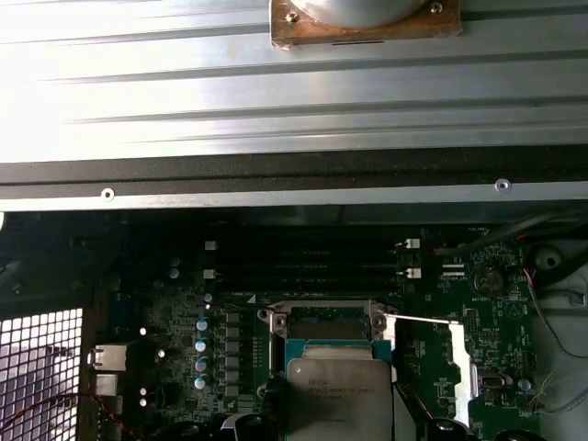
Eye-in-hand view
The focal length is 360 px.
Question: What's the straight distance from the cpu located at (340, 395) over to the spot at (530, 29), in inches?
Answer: approx. 13.2 in

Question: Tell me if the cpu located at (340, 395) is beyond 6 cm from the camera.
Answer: yes

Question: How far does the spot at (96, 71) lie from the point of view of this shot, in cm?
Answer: approx. 32.7 cm

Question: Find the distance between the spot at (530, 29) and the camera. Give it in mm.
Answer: approx. 301 mm

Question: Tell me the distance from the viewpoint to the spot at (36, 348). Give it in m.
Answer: approx. 0.204 m

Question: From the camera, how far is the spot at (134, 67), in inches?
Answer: approx. 12.8 in

